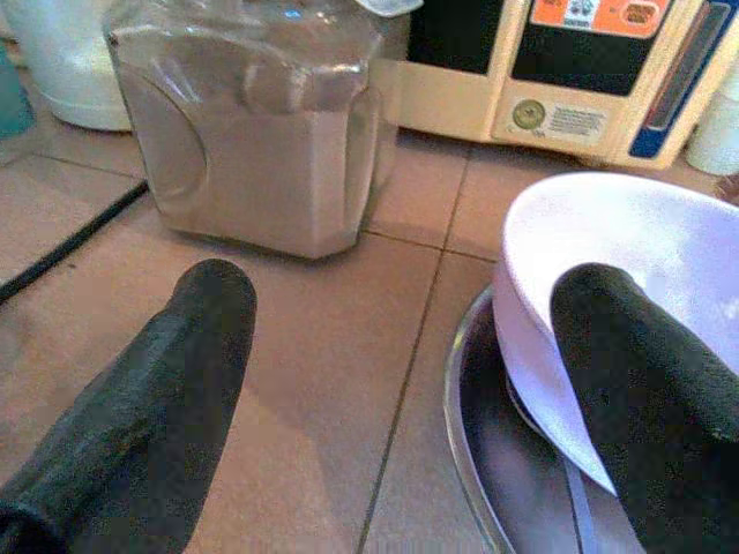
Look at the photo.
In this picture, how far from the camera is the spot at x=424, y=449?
Its depth is about 6.9 inches.
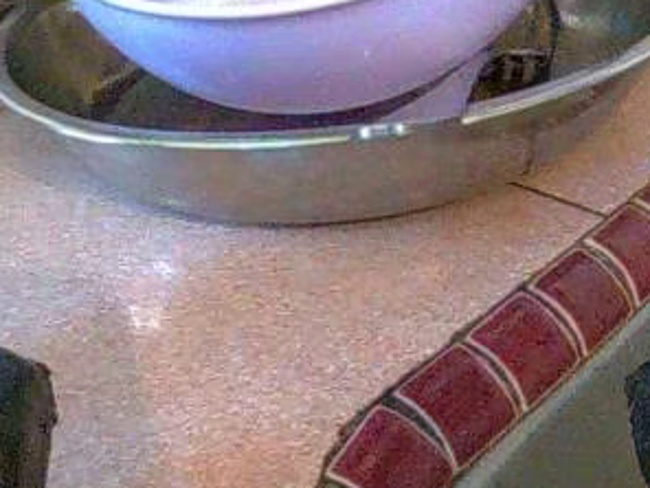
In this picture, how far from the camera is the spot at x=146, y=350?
Its depth is about 6.6 inches.
